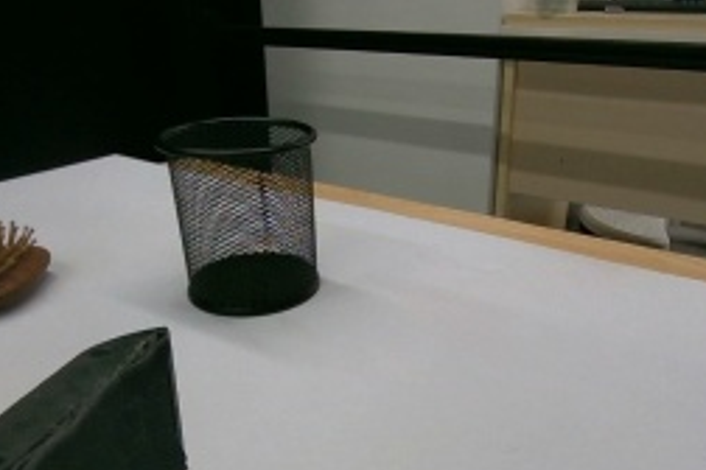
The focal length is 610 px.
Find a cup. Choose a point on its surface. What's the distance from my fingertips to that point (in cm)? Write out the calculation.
Where the fingertips would meet: at (447, 348), depth ≈ 11.2 cm
Cup: at (236, 158), depth ≈ 31.3 cm
Forward = object depth − fingertip depth = 31.3 − 11.2 = 20.1 cm
Right of the fingertips ≈ -9.3 cm
Down from the fingertips ≈ -8.6 cm
Total distance = √(forward² + right² + down²) = √(20.1² + (-9.3)² + (-8.6)²) = 23.8 cm
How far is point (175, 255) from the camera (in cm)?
43.9
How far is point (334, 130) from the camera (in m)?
1.732
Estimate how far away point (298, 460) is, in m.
0.249
